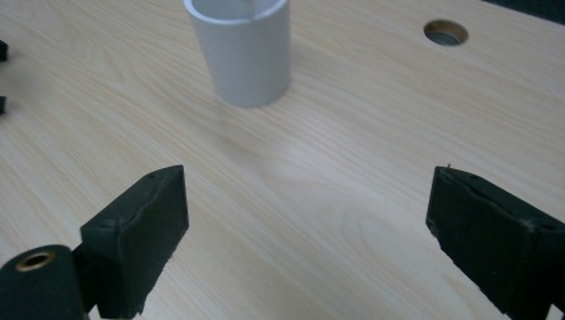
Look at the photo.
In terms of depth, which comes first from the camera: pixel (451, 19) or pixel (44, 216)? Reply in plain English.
The nearer one is pixel (44, 216).

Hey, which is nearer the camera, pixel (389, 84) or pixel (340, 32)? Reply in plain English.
Pixel (389, 84), by the look of it.

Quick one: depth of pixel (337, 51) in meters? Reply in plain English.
It's roughly 0.328 m from the lens.

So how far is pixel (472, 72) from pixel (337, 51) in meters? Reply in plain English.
0.142 m or so.

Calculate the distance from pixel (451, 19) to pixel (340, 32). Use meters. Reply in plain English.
Estimated: 0.136 m.

